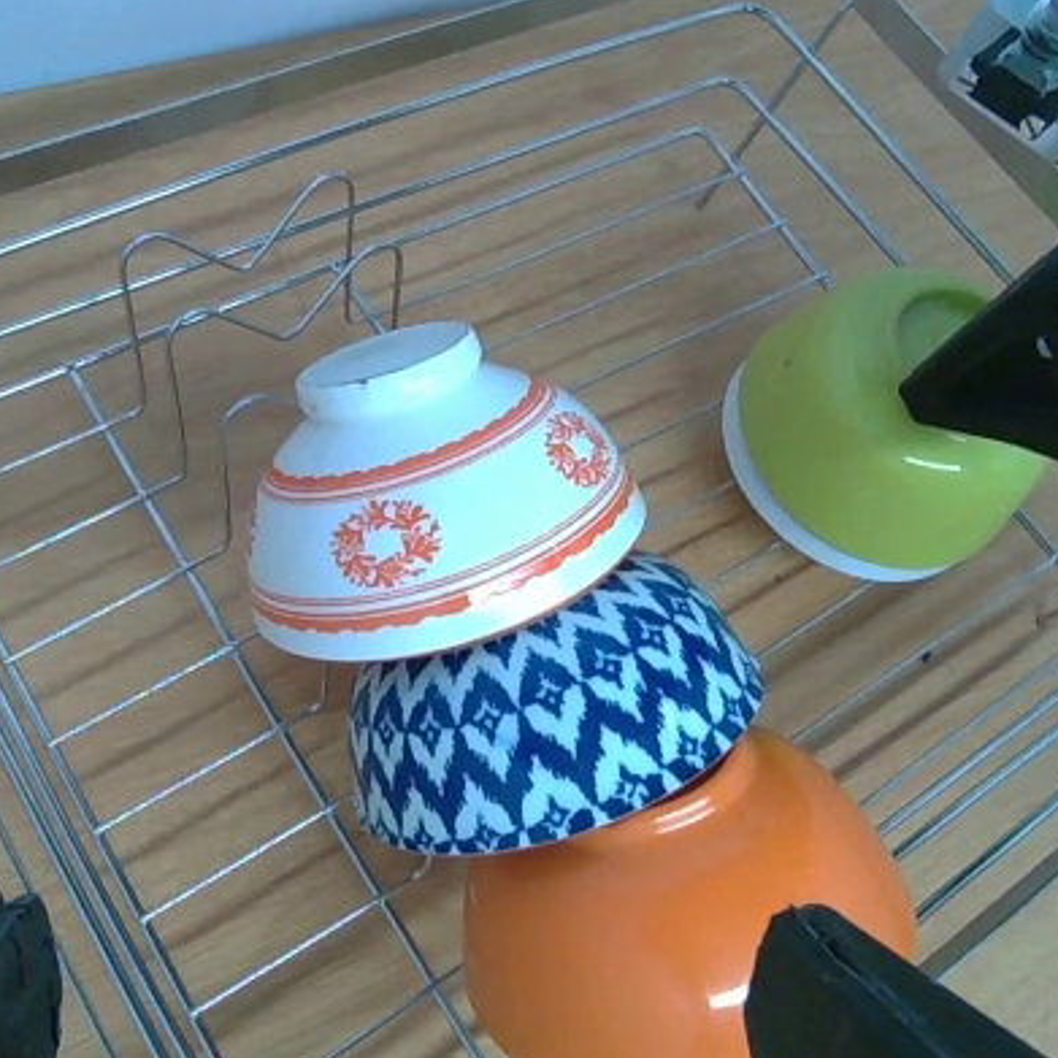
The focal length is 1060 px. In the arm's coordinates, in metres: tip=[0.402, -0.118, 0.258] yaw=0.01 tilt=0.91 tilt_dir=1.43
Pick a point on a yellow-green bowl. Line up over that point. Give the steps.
Yellow-green bowl: pixel (886, 499)
Where the gripper would land: (245, 1048)
Gap right in the picture ~ 0.191 m
Gap up in the picture ~ 0.167 m
Picture right, in the arm's axes = (cos(yaw), sin(yaw)) = (cos(0.01), sin(0.01)) = (1.000, 0.010)
Picture up, in the arm's axes = (-sin(yaw), cos(yaw)) = (-0.010, 1.000)
Move = gap right * picture right + gap up * picture up = 0.191 * (1.000, 0.010) + 0.167 * (-0.010, 1.000) = (0.189, 0.169) m
Goal = tip + move = (0.402, -0.118) + (0.189, 0.169) = (0.591, 0.051) m
Length of the move = sqrt(0.189**2 + 0.169**2) = 0.254 m
Lined up already (within 0.02 m)? 0.254 >= 0.02, so no
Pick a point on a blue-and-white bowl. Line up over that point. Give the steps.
Blue-and-white bowl: pixel (545, 731)
Where the gripper would land: (245, 1048)
Gap right in the picture ~ 0.056 m
Gap up in the picture ~ 0.064 m
Picture right, in the arm's axes = (cos(yaw), sin(yaw)) = (cos(0.01), sin(0.01)) = (1.000, 0.010)
Picture up, in the arm's axes = (-sin(yaw), cos(yaw)) = (-0.010, 1.000)
Move = gap right * picture right + gap up * picture up = 0.056 * (1.000, 0.010) + 0.064 * (-0.010, 1.000) = (0.055, 0.065) m
Goal = tip + move = (0.402, -0.118) + (0.055, 0.065) = (0.457, -0.053) m
Length of the move = sqrt(0.055**2 + 0.065**2) = 0.085 m
Lined up already (within 0.02 m)? 0.085 >= 0.02, so no
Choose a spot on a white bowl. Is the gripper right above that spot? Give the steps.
White bowl: pixel (447, 499)
Where the gripper would land: (245, 1048)
Gap right in the picture ~ 0.029 m
Gap up in the picture ~ 0.113 m
Picture right, in the arm's axes = (cos(yaw), sin(yaw)) = (cos(0.01), sin(0.01)) = (1.000, 0.010)
Picture up, in the arm's axes = (-sin(yaw), cos(yaw)) = (-0.010, 1.000)
Move = gap right * picture right + gap up * picture up = 0.029 * (1.000, 0.010) + 0.113 * (-0.010, 1.000) = (0.028, 0.113) m
Goal = tip + move = (0.402, -0.118) + (0.028, 0.113) = (0.430, -0.005) m
Length of the move = sqrt(0.028**2 + 0.113**2) = 0.116 m
Lined up (within 0.02 m)? 0.116 >= 0.02, so no
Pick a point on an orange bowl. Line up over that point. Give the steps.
Orange bowl: pixel (610, 940)
Where the gripper would land: (245, 1048)
Gap right in the picture ~ 0.071 m
Gap up in the picture ~ 0.021 m
Picture right, in the arm's axes = (cos(yaw), sin(yaw)) = (cos(0.01), sin(0.01)) = (1.000, 0.010)
Picture up, in the arm's axes = (-sin(yaw), cos(yaw)) = (-0.010, 1.000)
Move = gap right * picture right + gap up * picture up = 0.071 * (1.000, 0.010) + 0.021 * (-0.010, 1.000) = (0.071, 0.022) m
Goal = tip + move = (0.402, -0.118) + (0.071, 0.022) = (0.473, -0.096) m
Length of the move = sqrt(0.071**2 + 0.022**2) = 0.074 m
Lined up already (within 0.02 m)? 0.074 >= 0.02, so no
